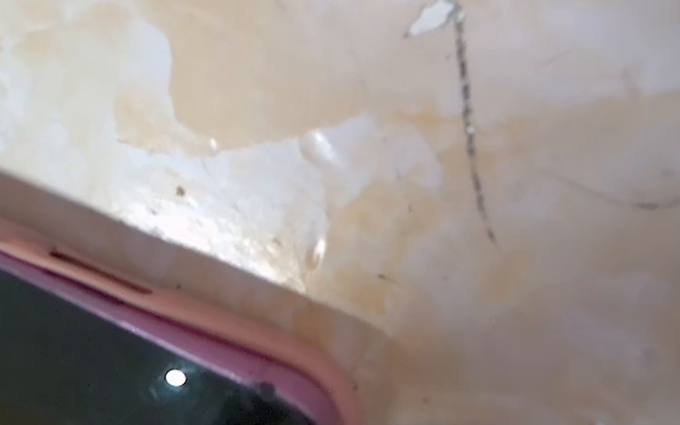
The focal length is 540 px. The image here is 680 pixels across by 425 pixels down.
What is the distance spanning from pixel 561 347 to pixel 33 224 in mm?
100

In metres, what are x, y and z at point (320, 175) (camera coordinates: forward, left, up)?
(0.090, 0.004, 0.006)

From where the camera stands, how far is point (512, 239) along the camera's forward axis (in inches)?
3.42

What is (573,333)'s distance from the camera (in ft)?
0.290

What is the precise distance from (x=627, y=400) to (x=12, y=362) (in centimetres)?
11.0

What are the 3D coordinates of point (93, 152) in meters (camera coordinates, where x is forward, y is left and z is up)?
(0.098, 0.048, 0.011)

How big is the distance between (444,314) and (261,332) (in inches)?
1.25

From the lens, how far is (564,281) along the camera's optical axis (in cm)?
8.7

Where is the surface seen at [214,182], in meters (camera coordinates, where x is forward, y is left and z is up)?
(0.094, 0.023, 0.005)

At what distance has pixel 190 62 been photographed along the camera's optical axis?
9.0 cm

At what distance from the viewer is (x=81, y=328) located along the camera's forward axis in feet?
0.313

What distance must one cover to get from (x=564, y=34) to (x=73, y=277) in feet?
0.294

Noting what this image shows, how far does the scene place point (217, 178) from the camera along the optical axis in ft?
0.308

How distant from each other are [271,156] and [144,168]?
0.082ft

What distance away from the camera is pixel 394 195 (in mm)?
89

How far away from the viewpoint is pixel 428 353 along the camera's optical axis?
0.307 ft

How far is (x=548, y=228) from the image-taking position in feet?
0.281
